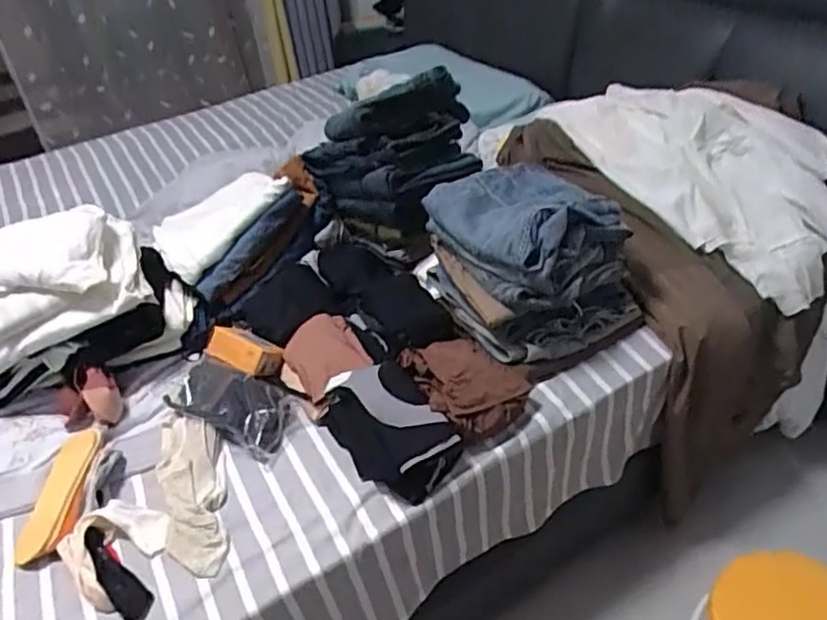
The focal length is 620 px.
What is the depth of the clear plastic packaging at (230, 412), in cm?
101.2
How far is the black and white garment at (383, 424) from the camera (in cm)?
92.7
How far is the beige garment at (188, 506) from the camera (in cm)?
89.9
